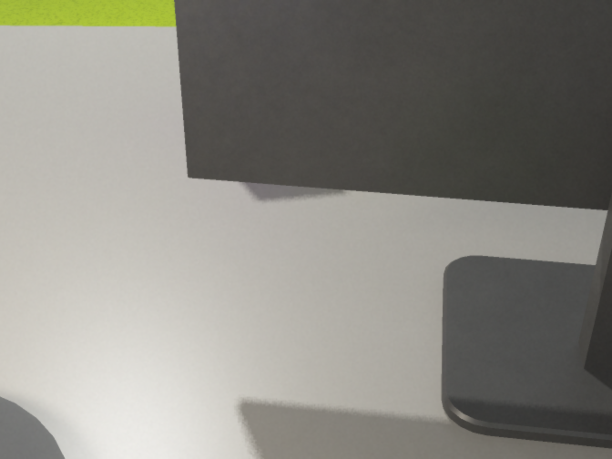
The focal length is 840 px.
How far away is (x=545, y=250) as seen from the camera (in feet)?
2.03

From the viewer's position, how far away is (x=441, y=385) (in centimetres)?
49.5

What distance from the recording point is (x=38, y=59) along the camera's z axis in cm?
94.5

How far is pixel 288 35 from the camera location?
0.44m

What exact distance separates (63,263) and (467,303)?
283 millimetres

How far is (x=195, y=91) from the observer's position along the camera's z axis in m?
0.47

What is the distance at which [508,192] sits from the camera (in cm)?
47.0

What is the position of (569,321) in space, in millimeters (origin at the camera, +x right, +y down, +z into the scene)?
(167, 58, 532)

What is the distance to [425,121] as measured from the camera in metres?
0.46

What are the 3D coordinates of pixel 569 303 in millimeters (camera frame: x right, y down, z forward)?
(172, 48, 548)

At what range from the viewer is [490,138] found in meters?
0.46

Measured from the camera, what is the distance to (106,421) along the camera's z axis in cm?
47.0

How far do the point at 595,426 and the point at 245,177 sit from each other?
23.8cm

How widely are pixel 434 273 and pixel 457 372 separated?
116 millimetres

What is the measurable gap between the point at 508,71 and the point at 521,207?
0.26 metres

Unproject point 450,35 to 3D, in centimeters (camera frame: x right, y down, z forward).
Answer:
(7.4, -9.9, 42.9)
